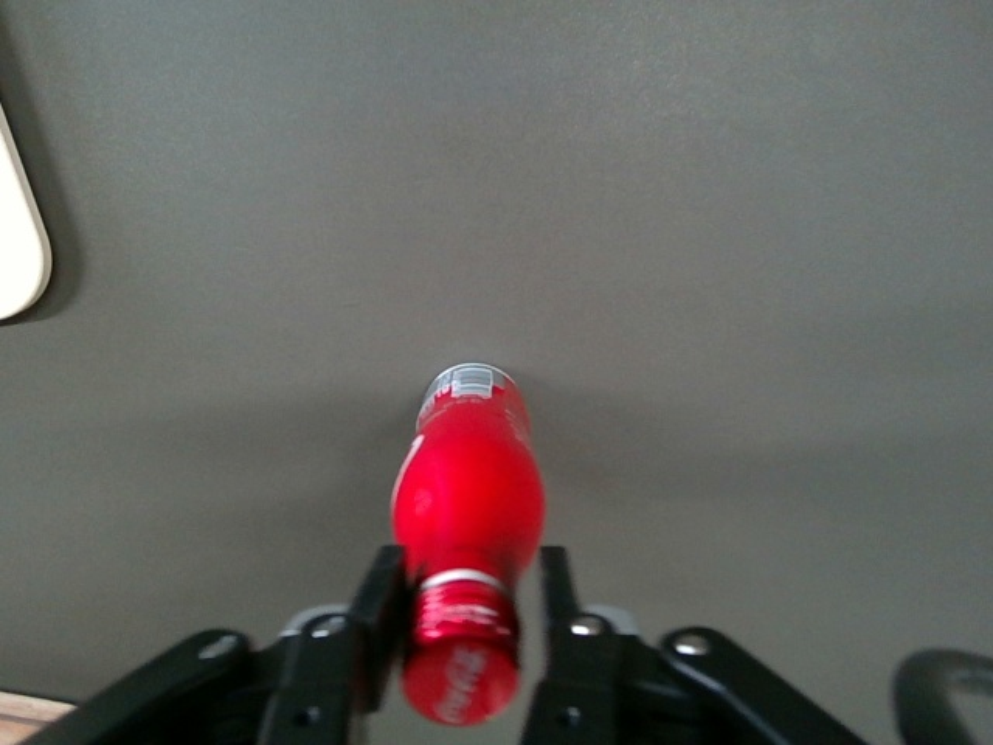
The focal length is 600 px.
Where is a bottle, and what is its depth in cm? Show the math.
Position in the image: (467, 492)
Opposite edges: (399, 544), (537, 544)
Apparent span = 537 - 399 = 138 px
Actual span ~ 3.7 cm
Distance from the camera = focal length * actual span / apparent span = 600 * 3.7 / 138 = 16.1 cm
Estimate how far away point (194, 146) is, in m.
0.27
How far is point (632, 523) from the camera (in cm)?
31.8
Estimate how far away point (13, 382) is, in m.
0.30
